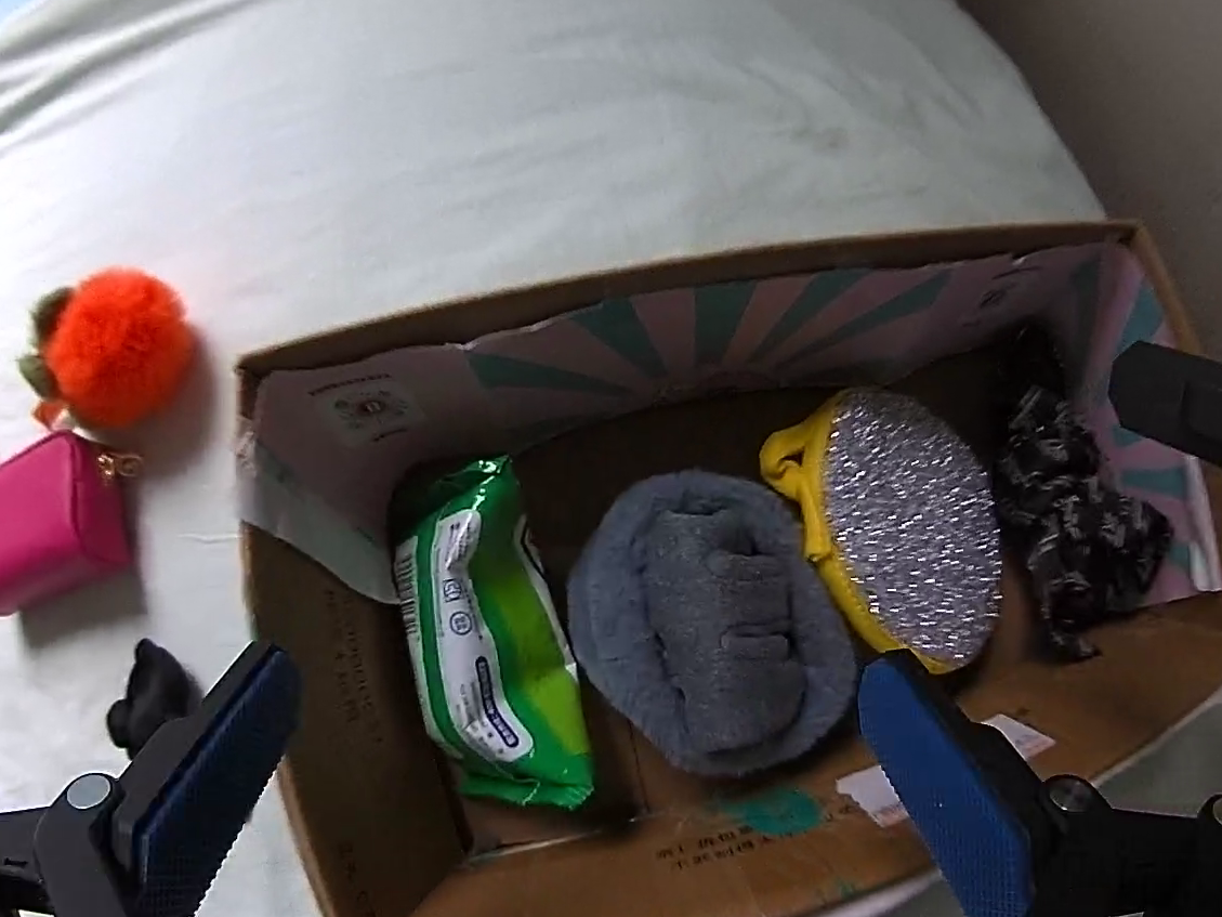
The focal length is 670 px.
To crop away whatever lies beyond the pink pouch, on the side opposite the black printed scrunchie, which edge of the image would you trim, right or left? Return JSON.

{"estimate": "left"}

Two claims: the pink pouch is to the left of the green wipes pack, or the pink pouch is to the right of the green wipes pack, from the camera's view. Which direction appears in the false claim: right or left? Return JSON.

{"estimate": "right"}

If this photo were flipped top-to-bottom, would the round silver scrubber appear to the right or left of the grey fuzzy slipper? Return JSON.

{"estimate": "right"}

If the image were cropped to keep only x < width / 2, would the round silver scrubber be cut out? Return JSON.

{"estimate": "yes"}

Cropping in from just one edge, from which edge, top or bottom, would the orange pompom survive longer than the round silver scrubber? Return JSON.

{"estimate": "bottom"}

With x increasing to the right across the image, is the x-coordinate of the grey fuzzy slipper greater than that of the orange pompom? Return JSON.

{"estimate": "yes"}

